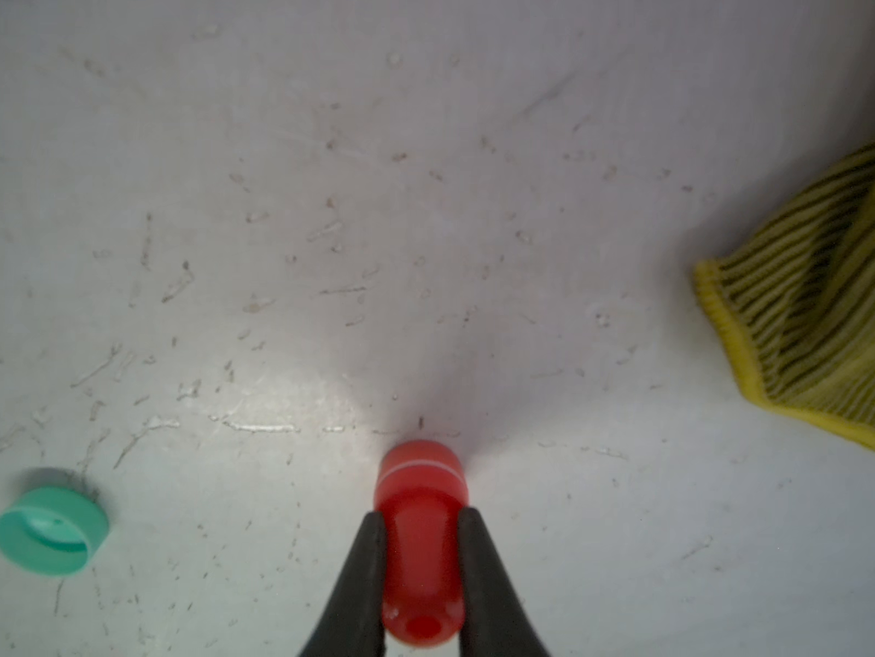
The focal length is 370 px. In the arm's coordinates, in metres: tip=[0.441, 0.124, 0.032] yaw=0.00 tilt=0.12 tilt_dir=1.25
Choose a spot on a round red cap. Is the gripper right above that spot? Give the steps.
Round red cap: at (420, 455)
Spot straight below the gripper: (420, 530)
Offset right in the picture: about 0.000 m
Offset up in the picture: about 0.013 m
Picture right, in the arm's axes = (cos(yaw), sin(yaw)) = (cos(0.00), sin(0.00)) = (1.000, 0.000)
Picture up, in the arm's axes = (-sin(yaw), cos(yaw)) = (0.000, 1.000)
Move = offset right * picture right + offset up * picture up = 0.000 * (1.000, 0.000) + 0.013 * (0.000, 1.000) = (0.000, 0.013) m
Goal = tip + move = (0.441, 0.124) + (0.000, 0.013) = (0.441, 0.137) m
Distance to move = sqrt(0.000^2 + 0.013^2) = 0.013 m
Lined up (within 0.02 m)? 0.013 < 0.02, so yes
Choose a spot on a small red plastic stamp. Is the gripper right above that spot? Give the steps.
Small red plastic stamp: at (420, 546)
Spot straight below the gripper: (420, 530)
Offset right in the picture: about -0.001 m
Offset up in the picture: about 0.007 m (as if seen from straight overhead; perspective puts the point's pixel below the landing spot)
Picture right, in the arm's axes = (cos(yaw), sin(yaw)) = (cos(0.00), sin(0.00)) = (1.000, 0.000)
Picture up, in the arm's axes = (-sin(yaw), cos(yaw)) = (0.000, 1.000)
Move = offset right * picture right + offset up * picture up = -0.001 * (1.000, 0.000) + 0.007 * (0.000, 1.000) = (-0.001, 0.007) m
Goal = tip + move = (0.441, 0.124) + (-0.001, 0.007) = (0.440, 0.131) m
Distance to move = sqrt((-0.001)^2 + 0.007^2) = 0.007 m
Lined up (within 0.02 m)? 0.007 < 0.02, so yes
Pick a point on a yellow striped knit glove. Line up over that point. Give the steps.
Yellow striped knit glove: at (820, 318)
Spot straight below the gripper: (420, 530)
Offset right in the picture: about 0.088 m
Offset up in the picture: about 0.053 m
Picture right, in the arm's axes = (cos(yaw), sin(yaw)) = (cos(0.00), sin(0.00)) = (1.000, 0.000)
Picture up, in the arm's axes = (-sin(yaw), cos(yaw)) = (0.000, 1.000)
Move = offset right * picture right + offset up * picture up = 0.088 * (1.000, 0.000) + 0.053 * (0.000, 1.000) = (0.088, 0.053) m
Goal = tip + move = (0.441, 0.124) + (0.088, 0.053) = (0.529, 0.177) m
Distance to move = sqrt(0.088^2 + 0.053^2) = 0.103 m
Lined up already (within 0.02 m)? 0.103 >= 0.02, so no
